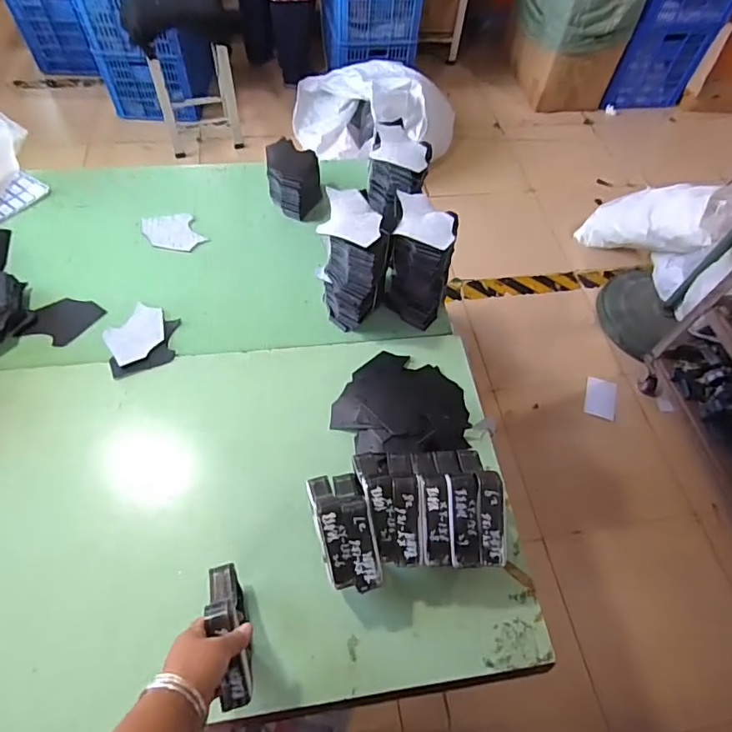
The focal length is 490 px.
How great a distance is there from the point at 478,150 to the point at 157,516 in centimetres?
214.7

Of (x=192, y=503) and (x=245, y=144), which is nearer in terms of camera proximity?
(x=192, y=503)

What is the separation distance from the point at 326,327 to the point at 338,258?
15.9 cm

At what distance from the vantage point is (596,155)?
7.572 ft

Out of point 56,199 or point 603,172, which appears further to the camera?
point 603,172

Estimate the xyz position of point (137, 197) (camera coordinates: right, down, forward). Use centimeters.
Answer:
(-48.8, -36.0, 104.6)

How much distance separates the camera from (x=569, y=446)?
168.0 cm

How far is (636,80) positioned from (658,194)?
92.8 cm

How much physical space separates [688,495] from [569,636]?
602 millimetres

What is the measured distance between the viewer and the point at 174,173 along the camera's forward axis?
1.106 m

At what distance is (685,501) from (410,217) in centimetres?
136.1

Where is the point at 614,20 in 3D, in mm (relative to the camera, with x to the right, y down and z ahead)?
(1043, -1453, 2064)

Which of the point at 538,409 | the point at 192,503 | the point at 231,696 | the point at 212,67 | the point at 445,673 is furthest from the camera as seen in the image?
the point at 212,67

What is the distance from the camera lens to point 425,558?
61.9 cm

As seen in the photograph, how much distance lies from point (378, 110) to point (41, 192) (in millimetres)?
1321

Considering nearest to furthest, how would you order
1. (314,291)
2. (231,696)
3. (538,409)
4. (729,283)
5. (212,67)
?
(231,696) → (314,291) → (729,283) → (538,409) → (212,67)

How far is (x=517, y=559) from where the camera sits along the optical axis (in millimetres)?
708

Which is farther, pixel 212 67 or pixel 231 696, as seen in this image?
pixel 212 67

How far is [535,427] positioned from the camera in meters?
1.665

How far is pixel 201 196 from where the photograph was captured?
1057mm

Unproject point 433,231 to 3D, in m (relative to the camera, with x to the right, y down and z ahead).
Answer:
(0.104, -0.209, 0.762)

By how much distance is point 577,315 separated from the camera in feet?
5.773

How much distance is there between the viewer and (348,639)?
0.633 meters
